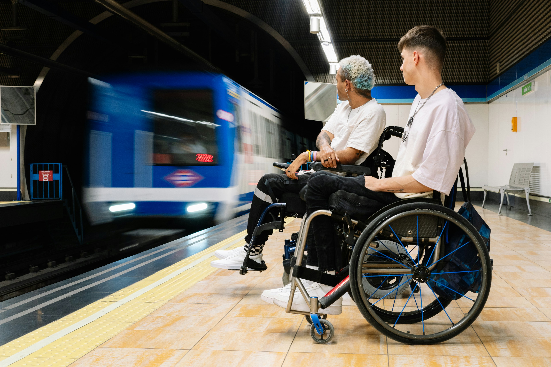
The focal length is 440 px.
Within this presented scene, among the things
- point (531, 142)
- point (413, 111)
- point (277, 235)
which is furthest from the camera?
point (531, 142)

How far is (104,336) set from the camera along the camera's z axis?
2.20m

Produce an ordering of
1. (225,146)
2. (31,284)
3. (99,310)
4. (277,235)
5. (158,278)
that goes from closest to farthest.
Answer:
(99,310), (158,278), (31,284), (277,235), (225,146)

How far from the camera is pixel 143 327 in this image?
231 cm

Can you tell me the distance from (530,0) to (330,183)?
8.33 meters

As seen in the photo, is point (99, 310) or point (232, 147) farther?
point (232, 147)

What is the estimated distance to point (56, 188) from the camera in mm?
10750

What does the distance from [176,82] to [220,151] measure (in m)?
1.25

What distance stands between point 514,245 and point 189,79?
16.2 feet

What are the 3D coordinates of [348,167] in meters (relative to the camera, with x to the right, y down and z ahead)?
(0.35, -0.08, 2.14)

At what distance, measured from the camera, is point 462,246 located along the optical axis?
6.24 ft

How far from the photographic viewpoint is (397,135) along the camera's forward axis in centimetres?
245

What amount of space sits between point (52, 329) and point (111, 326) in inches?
12.3

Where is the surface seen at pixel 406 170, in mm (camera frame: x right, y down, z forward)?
(595, -60, 2016)

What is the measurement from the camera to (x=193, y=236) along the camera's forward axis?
18.5 feet

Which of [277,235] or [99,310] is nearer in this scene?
[99,310]

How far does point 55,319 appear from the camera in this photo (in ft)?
8.32

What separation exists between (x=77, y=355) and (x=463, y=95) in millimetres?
11884

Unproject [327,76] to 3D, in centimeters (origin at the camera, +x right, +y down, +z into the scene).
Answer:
(147, -300, 1240)

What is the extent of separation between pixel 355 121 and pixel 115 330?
5.61 feet

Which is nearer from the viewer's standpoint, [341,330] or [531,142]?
[341,330]

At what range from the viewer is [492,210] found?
29.7 ft

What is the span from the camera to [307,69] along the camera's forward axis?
12.2 m
